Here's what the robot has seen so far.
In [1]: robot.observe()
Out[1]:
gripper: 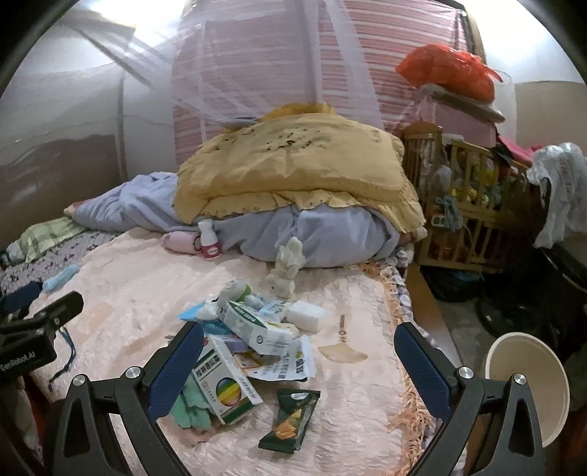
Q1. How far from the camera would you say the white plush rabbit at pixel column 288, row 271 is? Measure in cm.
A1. 42.6

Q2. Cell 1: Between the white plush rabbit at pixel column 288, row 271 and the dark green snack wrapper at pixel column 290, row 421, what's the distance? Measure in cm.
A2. 27.6

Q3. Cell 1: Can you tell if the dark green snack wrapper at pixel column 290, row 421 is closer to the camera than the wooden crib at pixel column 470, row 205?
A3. Yes

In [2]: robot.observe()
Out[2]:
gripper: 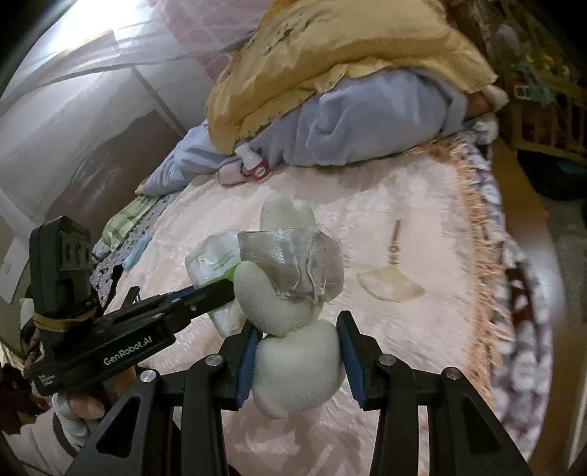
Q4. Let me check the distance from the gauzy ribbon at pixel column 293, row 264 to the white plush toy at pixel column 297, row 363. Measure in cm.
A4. 4.3

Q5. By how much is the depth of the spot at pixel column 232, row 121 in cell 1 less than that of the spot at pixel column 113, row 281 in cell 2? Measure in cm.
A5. 13.5

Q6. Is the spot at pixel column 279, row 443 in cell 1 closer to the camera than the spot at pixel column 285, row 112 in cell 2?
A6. Yes

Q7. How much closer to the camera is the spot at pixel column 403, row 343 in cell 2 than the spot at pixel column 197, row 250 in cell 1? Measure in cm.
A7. 45.5

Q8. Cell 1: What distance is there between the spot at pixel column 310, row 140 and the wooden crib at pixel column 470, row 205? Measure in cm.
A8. 83.1

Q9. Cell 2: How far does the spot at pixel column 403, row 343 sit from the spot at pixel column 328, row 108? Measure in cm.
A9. 30.9

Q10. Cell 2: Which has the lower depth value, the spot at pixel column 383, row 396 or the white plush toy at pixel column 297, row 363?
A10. spot at pixel column 383, row 396

